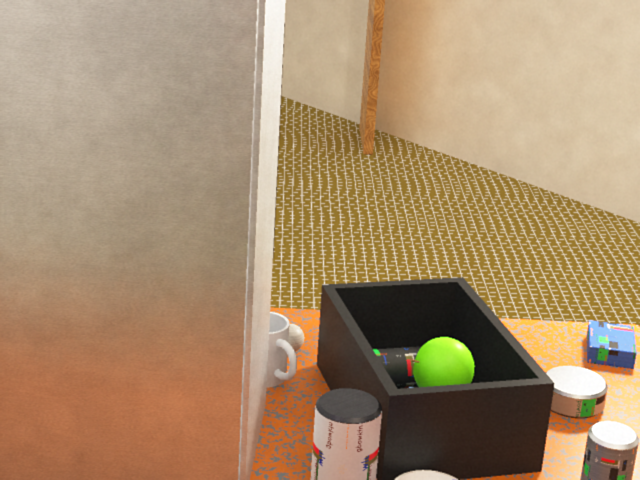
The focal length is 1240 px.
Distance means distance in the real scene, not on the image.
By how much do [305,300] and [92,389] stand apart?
6.944ft

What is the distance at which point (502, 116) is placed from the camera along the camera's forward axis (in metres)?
4.465

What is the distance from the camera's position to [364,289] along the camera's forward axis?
1644mm

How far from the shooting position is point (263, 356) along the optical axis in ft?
4.845

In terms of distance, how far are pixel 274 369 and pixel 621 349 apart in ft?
1.620

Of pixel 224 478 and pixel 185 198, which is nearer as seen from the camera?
pixel 185 198

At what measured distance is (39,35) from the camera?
45.96 inches

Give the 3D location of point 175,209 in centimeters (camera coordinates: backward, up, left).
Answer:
(-122.5, 3.0, 14.3)

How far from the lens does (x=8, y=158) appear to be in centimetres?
121.6

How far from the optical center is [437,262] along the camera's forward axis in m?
3.720

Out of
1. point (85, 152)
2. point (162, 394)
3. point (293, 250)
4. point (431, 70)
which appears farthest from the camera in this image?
point (431, 70)

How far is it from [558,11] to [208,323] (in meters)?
3.180

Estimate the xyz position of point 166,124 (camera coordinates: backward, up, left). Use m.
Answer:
(-1.192, 0.111, 0.148)

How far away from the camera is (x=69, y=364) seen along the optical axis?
129.8cm

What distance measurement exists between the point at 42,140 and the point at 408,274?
2482 mm

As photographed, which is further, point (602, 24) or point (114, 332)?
point (602, 24)

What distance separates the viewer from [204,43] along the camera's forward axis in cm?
116.0

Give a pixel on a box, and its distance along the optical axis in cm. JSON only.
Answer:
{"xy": [611, 344], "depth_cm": 173.8}
